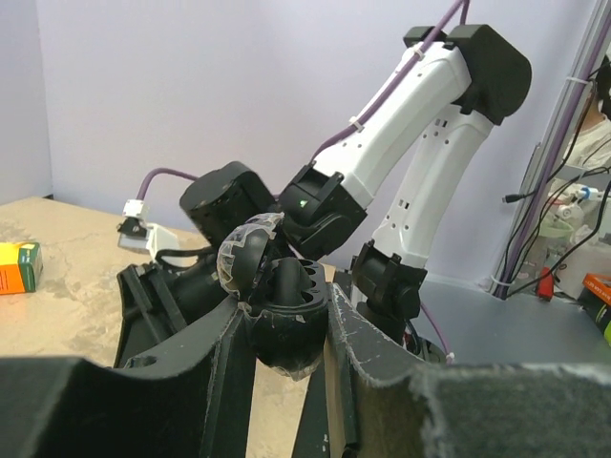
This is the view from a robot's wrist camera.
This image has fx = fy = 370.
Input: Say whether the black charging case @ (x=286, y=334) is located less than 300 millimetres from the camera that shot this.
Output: Yes
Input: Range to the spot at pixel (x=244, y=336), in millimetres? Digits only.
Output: 103
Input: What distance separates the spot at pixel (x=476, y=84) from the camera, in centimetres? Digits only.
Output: 38
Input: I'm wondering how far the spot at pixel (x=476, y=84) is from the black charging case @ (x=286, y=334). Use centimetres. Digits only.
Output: 37
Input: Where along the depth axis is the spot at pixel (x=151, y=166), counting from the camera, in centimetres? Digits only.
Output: 81
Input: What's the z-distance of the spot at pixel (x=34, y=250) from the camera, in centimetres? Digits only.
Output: 53
